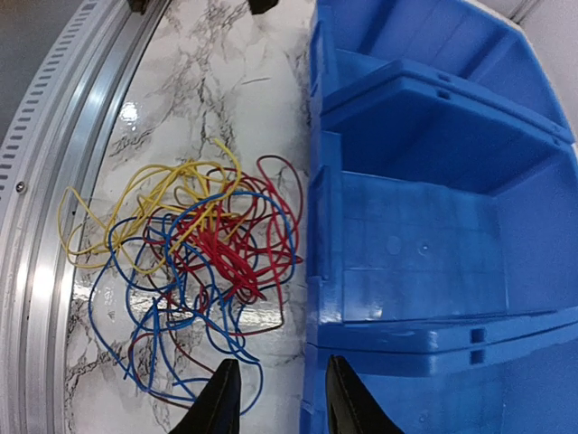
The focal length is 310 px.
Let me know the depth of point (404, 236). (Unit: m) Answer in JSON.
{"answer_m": 0.255}
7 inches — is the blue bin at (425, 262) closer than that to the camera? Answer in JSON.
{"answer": false}
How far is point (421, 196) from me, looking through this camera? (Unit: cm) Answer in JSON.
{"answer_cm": 27.0}
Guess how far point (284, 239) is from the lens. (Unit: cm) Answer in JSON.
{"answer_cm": 23.3}
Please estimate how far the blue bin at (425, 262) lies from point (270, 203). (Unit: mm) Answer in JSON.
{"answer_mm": 144}
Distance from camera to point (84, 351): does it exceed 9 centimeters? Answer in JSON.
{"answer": true}
